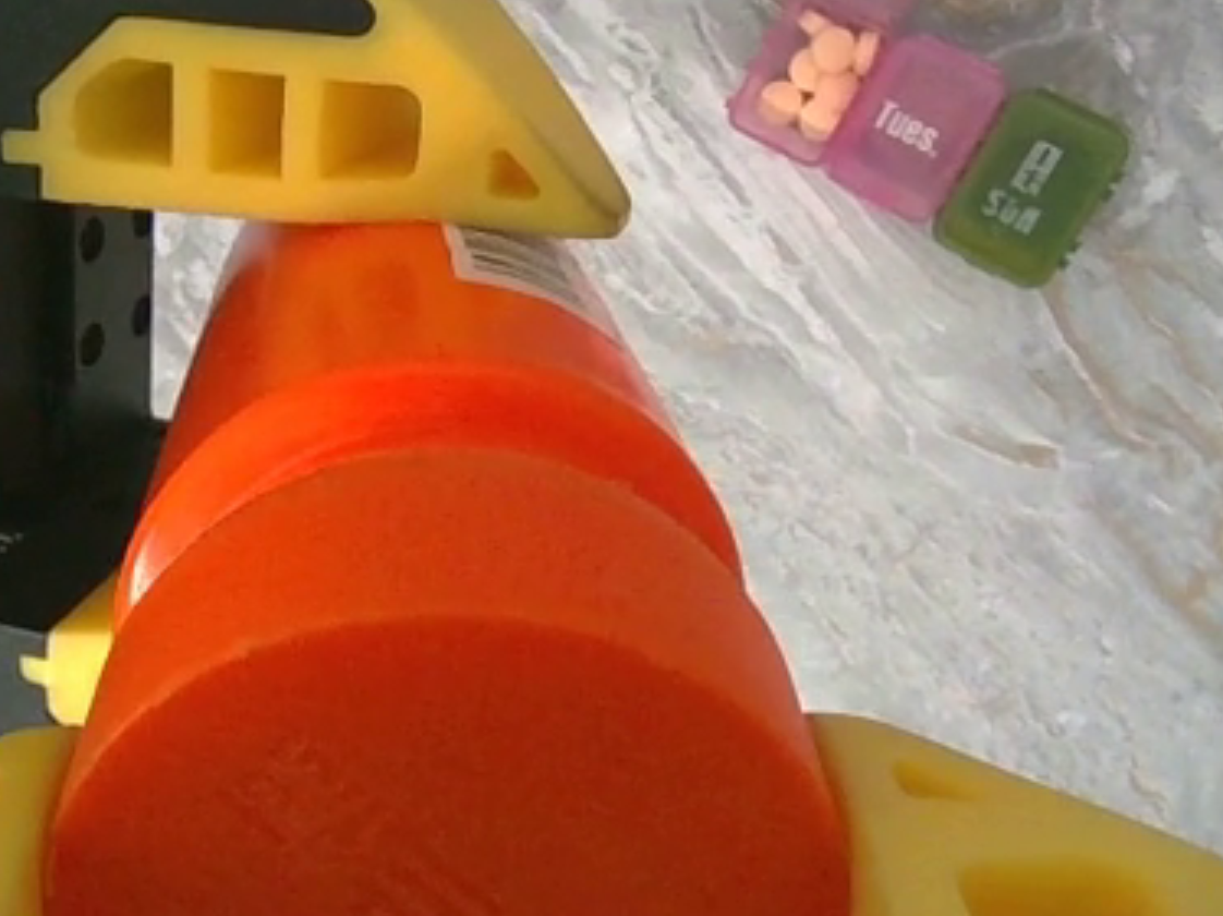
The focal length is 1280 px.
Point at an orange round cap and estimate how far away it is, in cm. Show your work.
Pixel: (446, 806)
Edge pixels: (70, 773), (822, 773)
Apparent span = 822 - 70 = 752 px
Physical span ≈ 4.0 cm
Distance = focal length * physical span / apparent span = 1280 * 4.0 / 752 = 6.8 cm
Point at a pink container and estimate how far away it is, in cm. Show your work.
Pixel: (920, 119)
Edge pixels: (868, 202), (960, 51)
Apparent span = sqrt((960 - 868)^2 + (202 - 51)^2) = 177 px
Physical span ≈ 4.0 cm
Distance = focal length * physical span / apparent span = 1280 * 4.0 / 177 = 28.9 cm
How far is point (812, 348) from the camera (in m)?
0.338
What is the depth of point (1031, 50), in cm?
31.0
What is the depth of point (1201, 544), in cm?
30.3
